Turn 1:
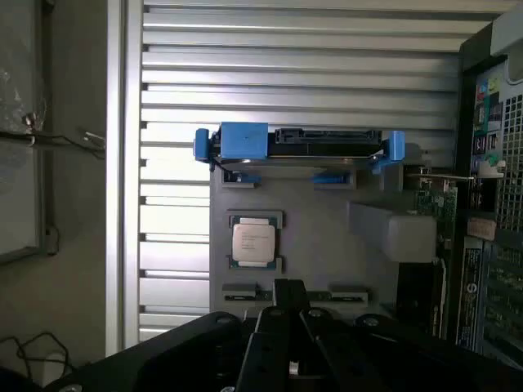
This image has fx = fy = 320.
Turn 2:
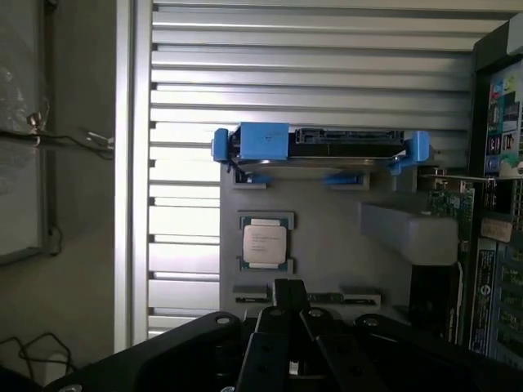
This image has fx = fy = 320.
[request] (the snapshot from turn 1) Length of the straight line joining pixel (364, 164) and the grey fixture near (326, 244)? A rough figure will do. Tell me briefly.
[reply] Looks like 149 mm.
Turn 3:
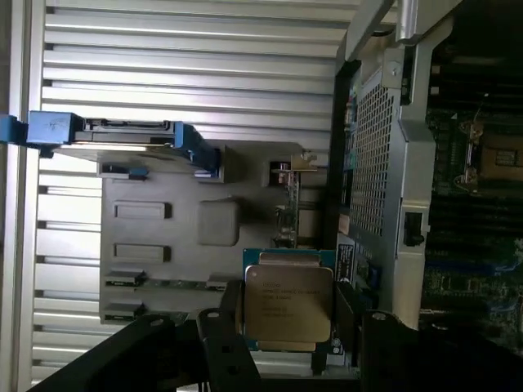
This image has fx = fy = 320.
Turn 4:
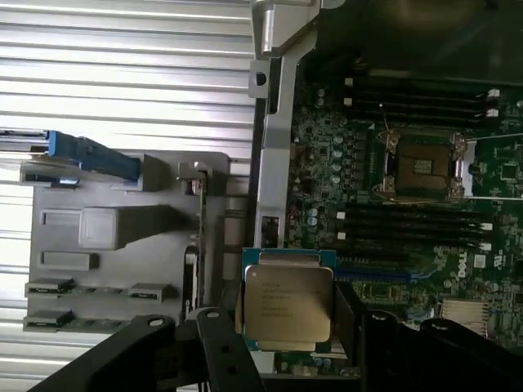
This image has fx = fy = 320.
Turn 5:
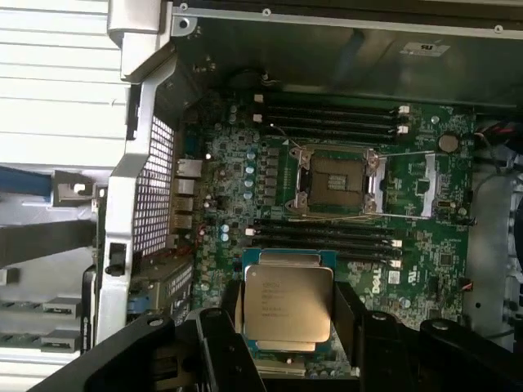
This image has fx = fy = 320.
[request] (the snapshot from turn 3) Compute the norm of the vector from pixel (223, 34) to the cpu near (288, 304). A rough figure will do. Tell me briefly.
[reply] 312 mm or so.
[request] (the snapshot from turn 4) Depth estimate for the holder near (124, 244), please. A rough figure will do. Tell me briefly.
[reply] Around 229 mm.
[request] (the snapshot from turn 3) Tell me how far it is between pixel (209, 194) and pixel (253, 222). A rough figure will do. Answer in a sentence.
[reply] I get 57 mm.
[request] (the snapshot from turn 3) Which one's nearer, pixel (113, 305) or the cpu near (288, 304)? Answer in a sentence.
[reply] The cpu near (288, 304) is closer.
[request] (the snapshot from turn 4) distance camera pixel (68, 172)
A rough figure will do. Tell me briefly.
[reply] Looks like 305 mm.
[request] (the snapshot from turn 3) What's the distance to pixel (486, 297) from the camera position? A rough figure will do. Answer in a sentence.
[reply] I'd say 336 mm.
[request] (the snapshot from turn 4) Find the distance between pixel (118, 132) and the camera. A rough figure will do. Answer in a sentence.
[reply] The camera is 365 mm from pixel (118, 132).
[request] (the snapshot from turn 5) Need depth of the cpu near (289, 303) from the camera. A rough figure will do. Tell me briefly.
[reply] Depth: 140 mm.
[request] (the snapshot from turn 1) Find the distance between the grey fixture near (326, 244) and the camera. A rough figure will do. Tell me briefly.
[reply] 331 mm from the camera.
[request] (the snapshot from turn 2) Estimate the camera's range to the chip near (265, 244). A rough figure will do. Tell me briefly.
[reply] 316 mm, roughly.
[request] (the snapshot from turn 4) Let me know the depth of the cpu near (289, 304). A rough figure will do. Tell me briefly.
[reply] 140 mm from the camera.
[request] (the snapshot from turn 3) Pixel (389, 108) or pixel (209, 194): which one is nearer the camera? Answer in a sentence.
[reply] Pixel (389, 108) sits closer.
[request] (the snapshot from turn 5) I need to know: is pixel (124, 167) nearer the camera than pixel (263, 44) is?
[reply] Yes.
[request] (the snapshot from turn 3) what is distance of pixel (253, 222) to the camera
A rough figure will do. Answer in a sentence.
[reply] It's about 345 mm away.
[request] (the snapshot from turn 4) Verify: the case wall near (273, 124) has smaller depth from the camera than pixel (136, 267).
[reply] Yes.
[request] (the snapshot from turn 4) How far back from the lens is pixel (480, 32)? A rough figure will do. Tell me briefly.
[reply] About 241 mm from the camera.
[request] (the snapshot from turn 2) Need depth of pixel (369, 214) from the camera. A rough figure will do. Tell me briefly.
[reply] Roughly 297 mm from the viewpoint.
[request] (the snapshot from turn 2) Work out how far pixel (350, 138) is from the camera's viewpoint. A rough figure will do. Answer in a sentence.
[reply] Pixel (350, 138) sits about 178 mm away.
